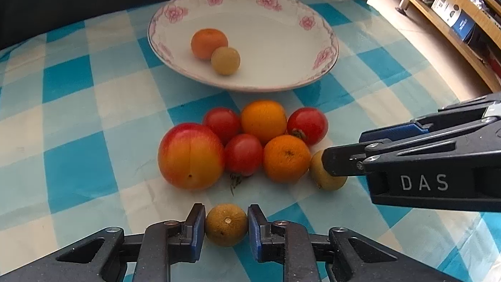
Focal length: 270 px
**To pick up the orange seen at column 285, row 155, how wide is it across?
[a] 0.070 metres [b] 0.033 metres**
[b] 0.033 metres

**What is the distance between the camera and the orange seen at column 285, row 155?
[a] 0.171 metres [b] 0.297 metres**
[a] 0.171 metres

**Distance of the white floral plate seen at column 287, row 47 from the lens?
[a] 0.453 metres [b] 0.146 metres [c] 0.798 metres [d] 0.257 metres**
[d] 0.257 metres

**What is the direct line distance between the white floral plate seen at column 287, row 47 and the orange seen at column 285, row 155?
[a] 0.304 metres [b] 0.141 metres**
[b] 0.141 metres

